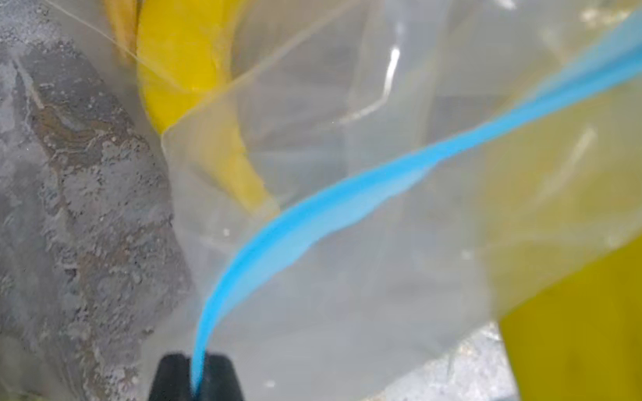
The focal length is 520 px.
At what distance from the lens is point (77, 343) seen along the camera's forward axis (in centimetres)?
17.7

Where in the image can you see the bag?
(476, 37)

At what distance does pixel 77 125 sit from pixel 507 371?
17.4 centimetres

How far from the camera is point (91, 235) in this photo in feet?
0.59

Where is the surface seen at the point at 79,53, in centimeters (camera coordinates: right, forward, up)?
(-9.4, 18.6, 5.3)

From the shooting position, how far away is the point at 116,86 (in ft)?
0.62

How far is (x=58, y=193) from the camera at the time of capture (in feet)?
0.59

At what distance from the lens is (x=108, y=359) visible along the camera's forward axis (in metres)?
0.18

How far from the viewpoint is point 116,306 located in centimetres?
18.2

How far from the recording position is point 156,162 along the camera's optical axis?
0.19m

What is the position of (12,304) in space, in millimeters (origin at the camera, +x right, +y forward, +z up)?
(-106, 172, -34)

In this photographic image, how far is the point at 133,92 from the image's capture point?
191mm
